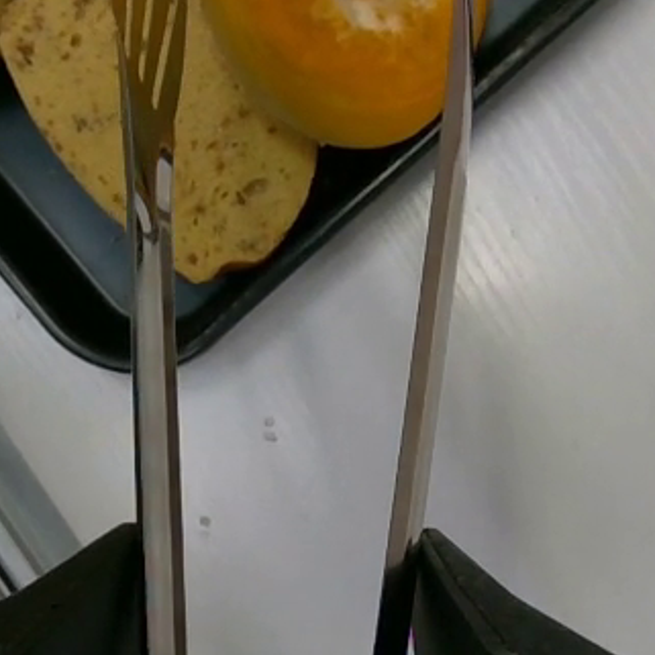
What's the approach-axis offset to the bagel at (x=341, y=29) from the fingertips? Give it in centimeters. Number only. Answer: 13.1
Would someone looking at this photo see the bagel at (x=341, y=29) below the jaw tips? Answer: no
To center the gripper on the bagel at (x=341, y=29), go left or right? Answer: right
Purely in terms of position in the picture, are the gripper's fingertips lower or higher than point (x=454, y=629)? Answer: higher
